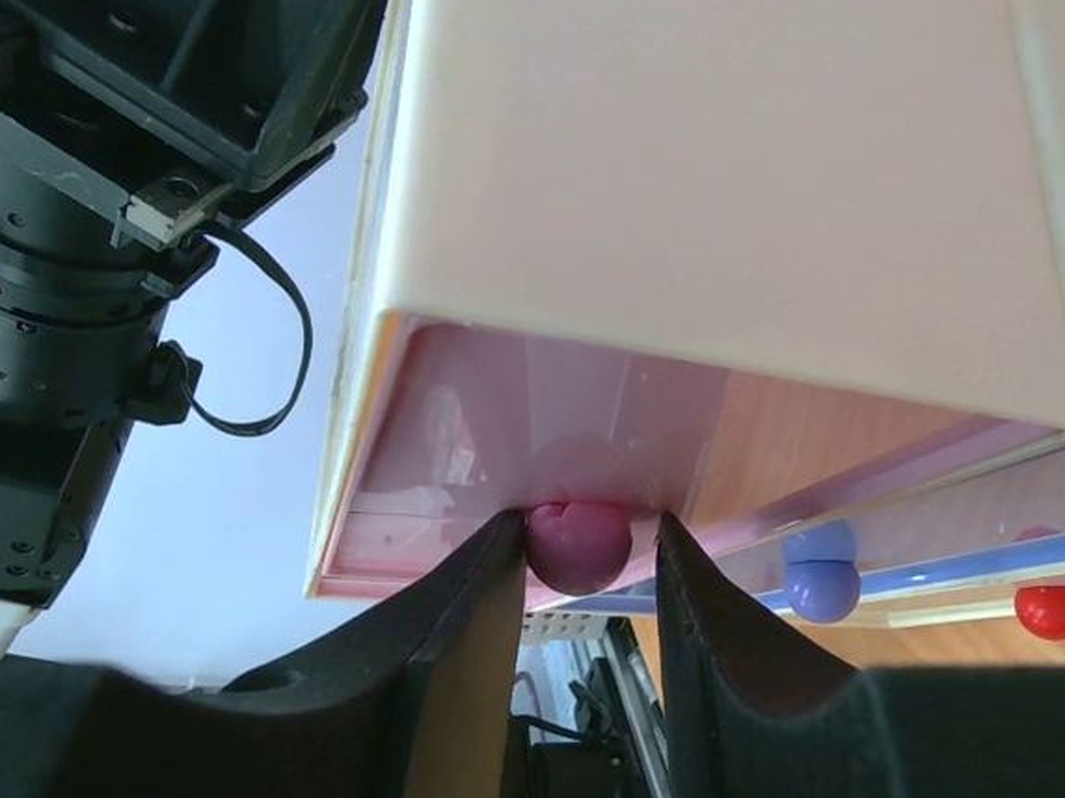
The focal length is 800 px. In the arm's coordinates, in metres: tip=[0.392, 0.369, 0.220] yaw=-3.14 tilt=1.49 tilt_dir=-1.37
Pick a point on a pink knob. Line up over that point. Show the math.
Pink knob: at (574, 534)
Spot straight below the gripper: (584, 528)
Gap right in the image: about 0.014 m
Gap up in the image: about -0.007 m
Image right, in the arm's axes = (cos(yaw), sin(yaw)) = (cos(-3.14), sin(-3.14)) = (-1.000, -0.002)
Image up, in the arm's axes = (-sin(yaw), cos(yaw)) = (0.002, -1.000)
Move = gap right * image right + gap up * image up = 0.014 * (-1.000, -0.002) + (-0.007) * (0.002, -1.000) = (-0.014, 0.007) m
Target = tip + move = (0.392, 0.369) + (-0.014, 0.007) = (0.378, 0.376) m
Length of the move = sqrt((-0.014)^2 + 0.007^2) = 0.016 m
Already lined up (within 0.02 m)? 0.016 < 0.02, so yes
